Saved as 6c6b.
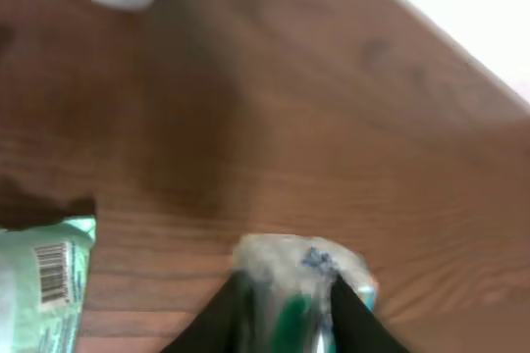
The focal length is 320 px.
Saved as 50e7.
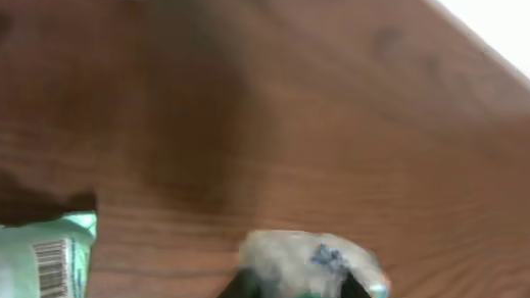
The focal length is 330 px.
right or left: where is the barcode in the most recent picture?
left

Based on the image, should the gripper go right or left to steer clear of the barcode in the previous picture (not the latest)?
right

